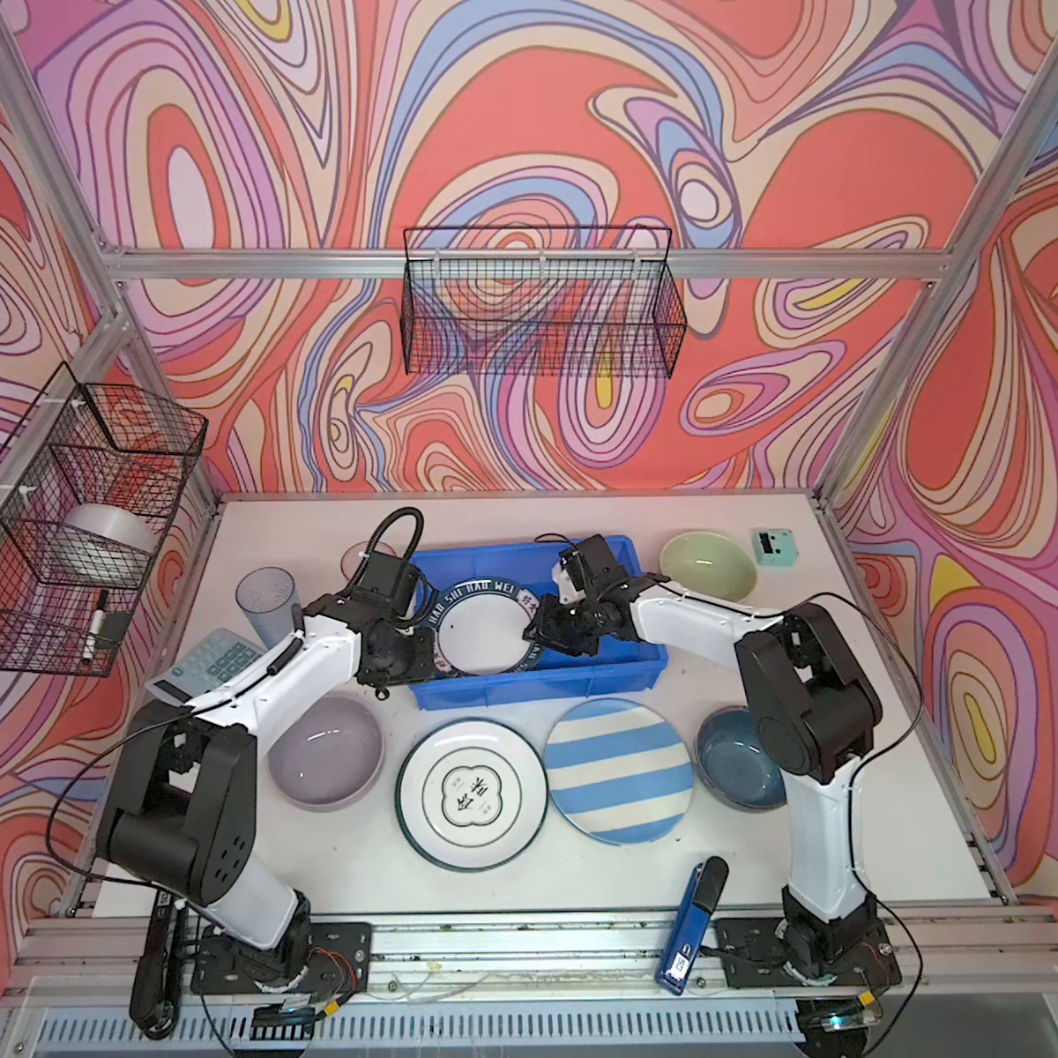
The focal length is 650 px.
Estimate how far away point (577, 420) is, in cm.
117.6
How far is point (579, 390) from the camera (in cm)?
112.9
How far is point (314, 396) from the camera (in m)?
1.12
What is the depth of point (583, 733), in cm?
92.3
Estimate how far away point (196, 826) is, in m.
0.44
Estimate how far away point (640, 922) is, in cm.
78.0
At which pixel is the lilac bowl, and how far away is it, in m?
(332, 758), 0.869 m
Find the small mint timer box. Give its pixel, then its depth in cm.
(777, 547), 113.5 cm
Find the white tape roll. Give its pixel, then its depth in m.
(96, 541), 0.707 m
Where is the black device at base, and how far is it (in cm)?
(155, 1001), 66.9 cm
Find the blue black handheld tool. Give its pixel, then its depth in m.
(675, 969), 0.711 m
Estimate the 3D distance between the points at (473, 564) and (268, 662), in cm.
53.2
